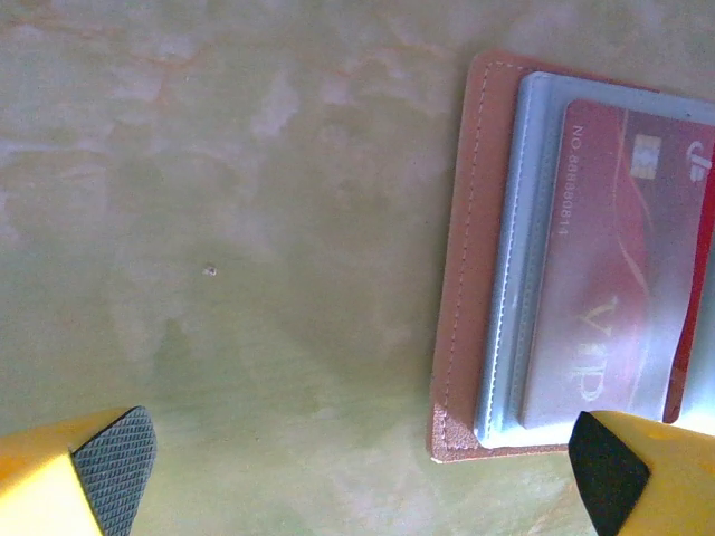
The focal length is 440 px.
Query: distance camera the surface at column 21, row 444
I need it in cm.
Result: Roughly 7.3 cm.
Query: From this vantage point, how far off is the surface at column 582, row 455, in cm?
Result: Maybe 9.0 cm.
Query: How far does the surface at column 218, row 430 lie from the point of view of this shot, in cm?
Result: I'd estimate 10.5 cm.
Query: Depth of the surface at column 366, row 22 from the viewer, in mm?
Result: It's about 102 mm away.
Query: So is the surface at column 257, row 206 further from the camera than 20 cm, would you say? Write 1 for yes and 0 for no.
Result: 0
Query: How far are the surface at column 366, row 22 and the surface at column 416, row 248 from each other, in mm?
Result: The distance is about 55 mm.
